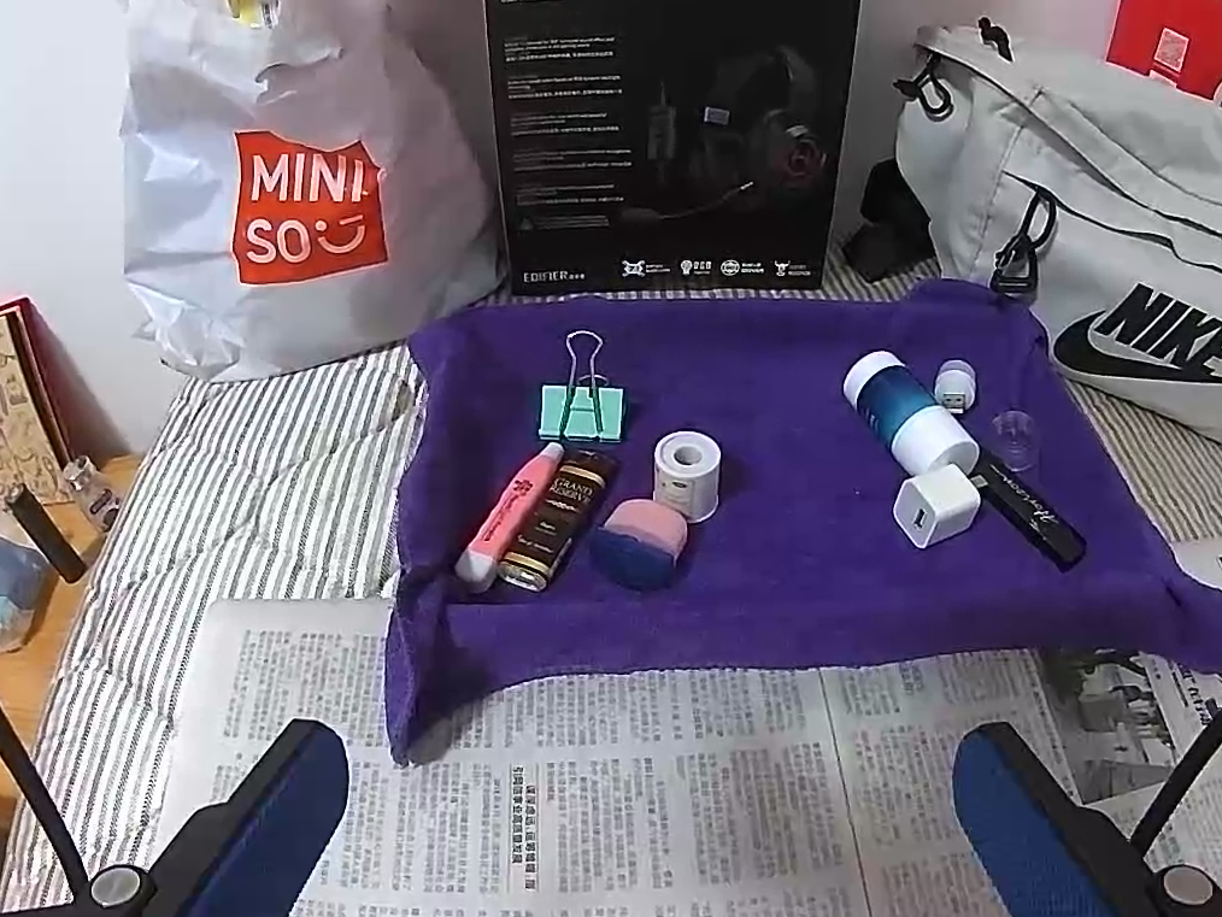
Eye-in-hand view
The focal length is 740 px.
Counting items across the picture from one side, which side, left or right, should you count from for the white charger cube at 936,505 to be counted before the dark brown label-printed tube?
(1) left
(2) right
=> (2)
If I stand where the camera is, which way do I move my hand to go from the white charger cube at 936,505 to the dark brown label-printed tube, right or left?
(1) right
(2) left
=> (2)
